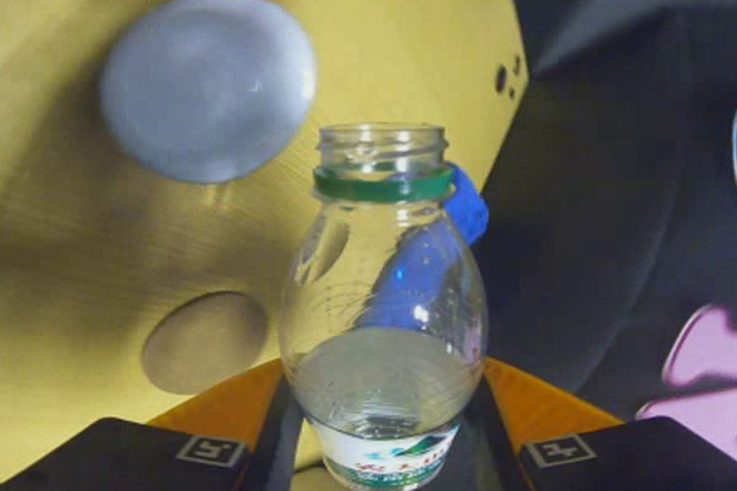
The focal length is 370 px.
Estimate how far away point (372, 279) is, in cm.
9.0
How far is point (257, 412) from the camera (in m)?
0.094
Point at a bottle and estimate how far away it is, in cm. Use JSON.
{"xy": [385, 292], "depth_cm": 9.0}
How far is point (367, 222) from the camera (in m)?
0.090
